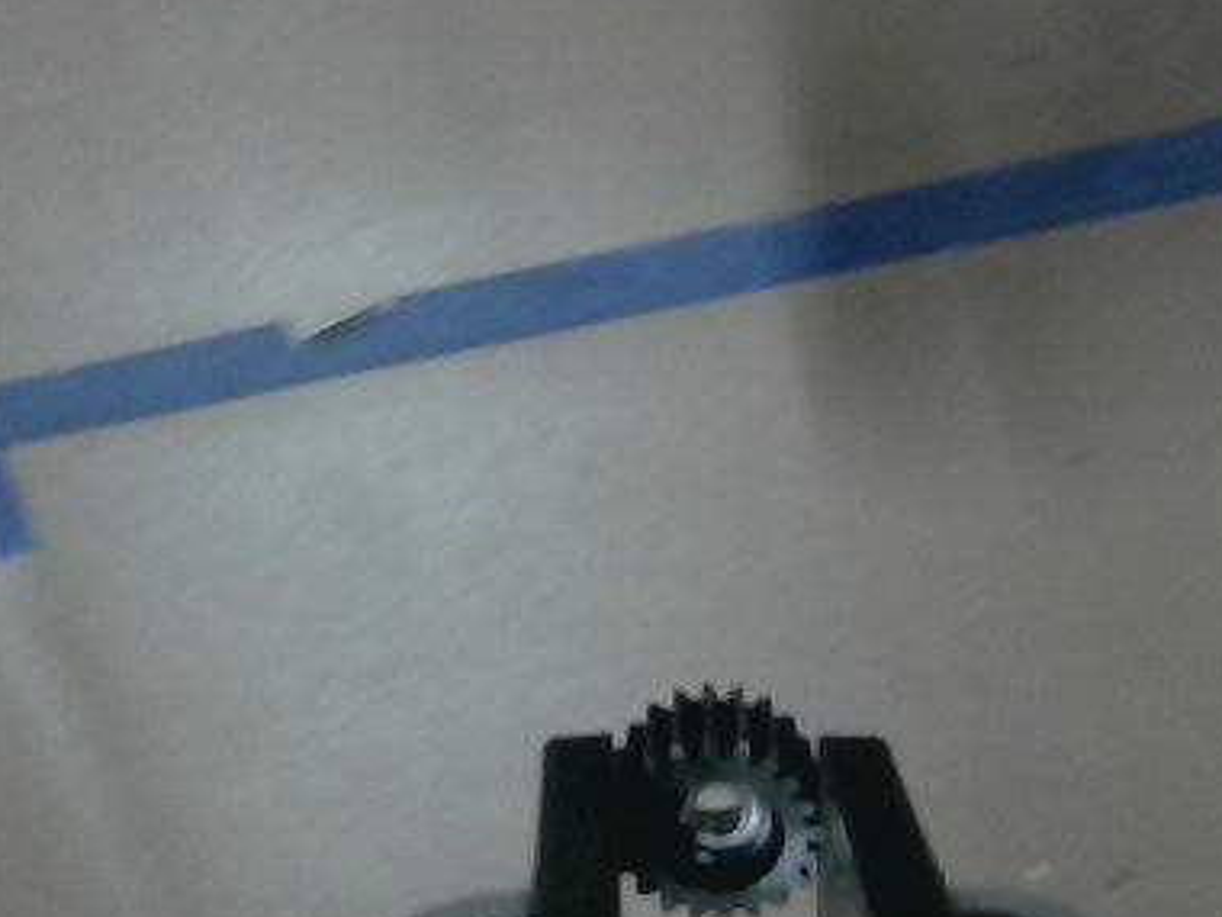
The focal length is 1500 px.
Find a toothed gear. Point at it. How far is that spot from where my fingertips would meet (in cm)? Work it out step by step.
Where the fingertips would meet: pixel (714, 831), depth: about 16.0 cm
Toothed gear: pixel (731, 777), depth: about 14.5 cm
Ahead = object depth - fingertip depth = 14.5 - 16.0 = -1.5 cm
Right of the fingertips: about 0.1 cm
Down from the fingertips: about -1.1 cm
Distance = sqrt(ahead^2 + right^2 + down^2) = sqrt((-1.5)^2 + 0.1^2 + (-1.1)^2) = 1.9 cm
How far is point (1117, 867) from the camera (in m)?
0.227
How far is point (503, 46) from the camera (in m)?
0.196
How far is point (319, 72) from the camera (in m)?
0.200
